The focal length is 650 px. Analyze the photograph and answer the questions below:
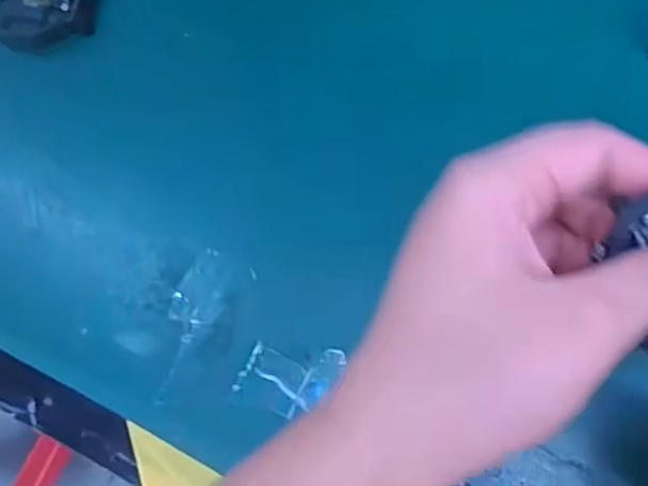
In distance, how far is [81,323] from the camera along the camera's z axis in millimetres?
270

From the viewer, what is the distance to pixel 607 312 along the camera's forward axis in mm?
154

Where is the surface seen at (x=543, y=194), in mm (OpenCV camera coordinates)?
(61, -12, 177)

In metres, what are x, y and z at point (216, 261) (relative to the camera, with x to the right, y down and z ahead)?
(-0.042, 0.009, 0.268)

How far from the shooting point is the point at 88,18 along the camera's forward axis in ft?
0.996

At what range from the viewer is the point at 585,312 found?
151 millimetres

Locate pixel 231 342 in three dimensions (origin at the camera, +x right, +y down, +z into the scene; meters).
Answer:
(-0.036, 0.041, 0.257)

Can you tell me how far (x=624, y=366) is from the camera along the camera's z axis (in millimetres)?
238

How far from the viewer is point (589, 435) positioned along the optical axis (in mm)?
232

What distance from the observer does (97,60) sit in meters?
0.399

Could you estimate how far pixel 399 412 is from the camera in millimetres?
154

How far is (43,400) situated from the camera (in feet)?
0.844
